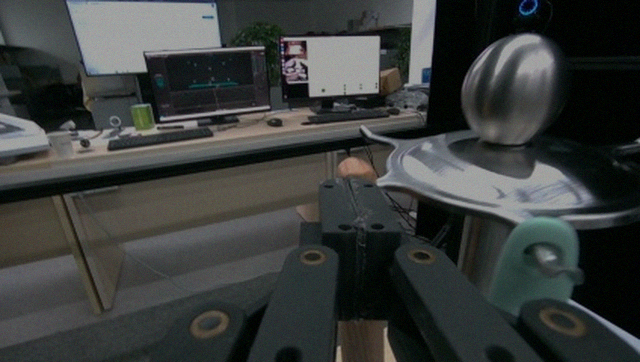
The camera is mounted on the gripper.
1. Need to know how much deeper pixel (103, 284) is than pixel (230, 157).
0.50m
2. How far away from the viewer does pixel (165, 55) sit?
1.61m
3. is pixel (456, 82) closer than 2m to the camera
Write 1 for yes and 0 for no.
1
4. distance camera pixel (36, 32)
4.28m
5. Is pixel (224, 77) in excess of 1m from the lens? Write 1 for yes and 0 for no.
1
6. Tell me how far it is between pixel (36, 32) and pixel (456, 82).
5.42m
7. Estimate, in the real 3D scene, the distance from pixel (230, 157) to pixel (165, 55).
0.94m
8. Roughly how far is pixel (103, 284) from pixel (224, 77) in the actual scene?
1.18m
